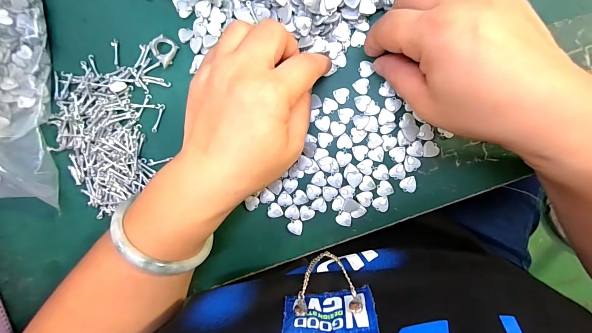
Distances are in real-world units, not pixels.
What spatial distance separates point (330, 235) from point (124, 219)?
0.489 feet

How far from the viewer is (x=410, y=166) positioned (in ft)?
0.76

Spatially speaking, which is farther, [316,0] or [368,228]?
[368,228]

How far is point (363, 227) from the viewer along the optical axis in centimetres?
24.1

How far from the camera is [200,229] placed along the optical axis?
0.19 meters

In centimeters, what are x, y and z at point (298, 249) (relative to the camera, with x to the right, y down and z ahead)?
(0.2, 6.8, 25.0)

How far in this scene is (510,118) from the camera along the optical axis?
14.9 centimetres

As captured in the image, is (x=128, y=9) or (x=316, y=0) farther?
(x=128, y=9)

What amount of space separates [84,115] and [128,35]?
0.08 m

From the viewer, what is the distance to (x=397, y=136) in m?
0.23

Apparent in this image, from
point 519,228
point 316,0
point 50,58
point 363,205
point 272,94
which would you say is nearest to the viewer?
point 272,94

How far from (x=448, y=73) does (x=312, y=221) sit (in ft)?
0.47

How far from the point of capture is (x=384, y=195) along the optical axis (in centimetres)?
23.5

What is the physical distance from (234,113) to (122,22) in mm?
164

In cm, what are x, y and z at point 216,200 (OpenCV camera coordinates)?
(-4.8, 2.0, 18.2)

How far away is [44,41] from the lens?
10.12 inches

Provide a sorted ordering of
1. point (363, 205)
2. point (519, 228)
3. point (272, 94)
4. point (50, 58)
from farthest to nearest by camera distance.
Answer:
point (519, 228)
point (50, 58)
point (363, 205)
point (272, 94)

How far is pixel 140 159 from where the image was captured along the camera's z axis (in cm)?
25.8

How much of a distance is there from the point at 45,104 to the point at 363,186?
0.921 feet

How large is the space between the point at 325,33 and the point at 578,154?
16.8 centimetres

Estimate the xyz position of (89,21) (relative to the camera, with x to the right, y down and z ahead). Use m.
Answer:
(-0.176, -0.124, 0.258)

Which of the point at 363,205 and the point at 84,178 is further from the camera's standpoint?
the point at 84,178

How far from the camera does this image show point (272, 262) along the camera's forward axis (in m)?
0.26
